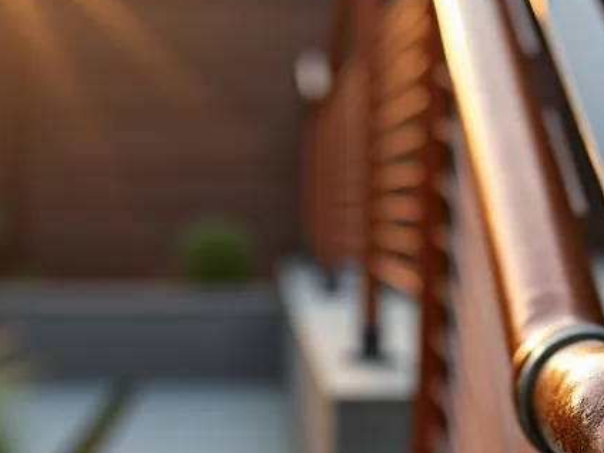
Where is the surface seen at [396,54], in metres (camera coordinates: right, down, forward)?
(0.16, -0.28, 2.43)

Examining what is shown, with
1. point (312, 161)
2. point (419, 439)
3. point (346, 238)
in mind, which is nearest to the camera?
point (419, 439)

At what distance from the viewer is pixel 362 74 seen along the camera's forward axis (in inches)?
107

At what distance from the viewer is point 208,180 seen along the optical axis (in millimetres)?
8891

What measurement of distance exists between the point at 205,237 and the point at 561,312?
692 centimetres

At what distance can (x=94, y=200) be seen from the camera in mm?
8922

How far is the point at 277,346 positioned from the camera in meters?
7.02

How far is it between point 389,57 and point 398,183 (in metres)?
0.34

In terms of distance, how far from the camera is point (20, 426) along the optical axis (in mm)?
4284

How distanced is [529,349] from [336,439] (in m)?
1.39

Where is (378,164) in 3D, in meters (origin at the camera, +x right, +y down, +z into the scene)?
(0.13, -0.10, 2.48)

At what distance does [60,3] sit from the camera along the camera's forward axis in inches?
351

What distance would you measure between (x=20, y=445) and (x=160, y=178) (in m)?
4.83

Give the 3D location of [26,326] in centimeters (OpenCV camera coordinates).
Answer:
(-133, 49, 708)

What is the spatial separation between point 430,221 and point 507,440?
0.69 m

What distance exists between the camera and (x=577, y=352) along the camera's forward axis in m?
0.75

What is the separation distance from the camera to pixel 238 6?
351 inches

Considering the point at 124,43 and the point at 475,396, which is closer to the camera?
the point at 475,396

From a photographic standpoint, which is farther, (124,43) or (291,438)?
(124,43)

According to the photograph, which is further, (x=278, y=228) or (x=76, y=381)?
(x=278, y=228)

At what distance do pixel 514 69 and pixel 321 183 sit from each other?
4.11 m

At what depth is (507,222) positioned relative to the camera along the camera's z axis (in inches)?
38.6

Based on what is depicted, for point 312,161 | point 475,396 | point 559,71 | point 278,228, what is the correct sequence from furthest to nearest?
point 278,228
point 312,161
point 475,396
point 559,71
